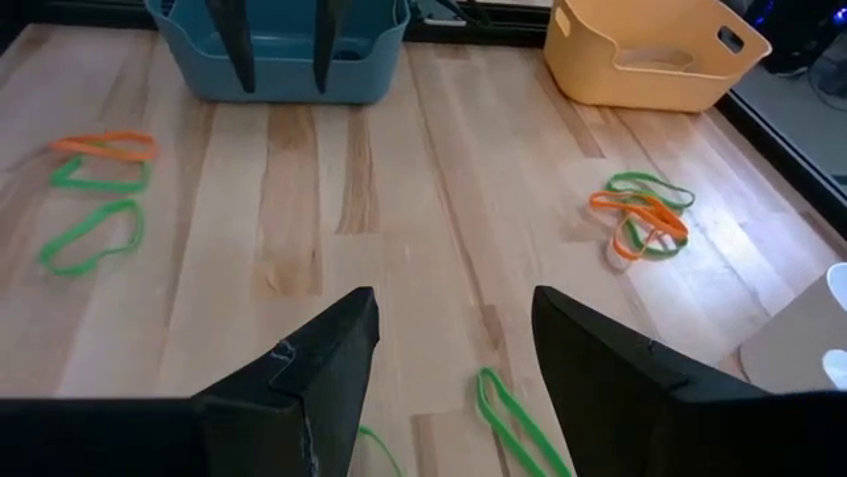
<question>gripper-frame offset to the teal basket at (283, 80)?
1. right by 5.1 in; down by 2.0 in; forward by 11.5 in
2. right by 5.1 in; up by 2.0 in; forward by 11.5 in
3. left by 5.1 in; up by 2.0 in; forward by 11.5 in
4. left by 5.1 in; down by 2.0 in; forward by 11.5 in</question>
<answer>3.</answer>
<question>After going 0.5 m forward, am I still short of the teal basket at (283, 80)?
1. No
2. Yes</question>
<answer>1.</answer>
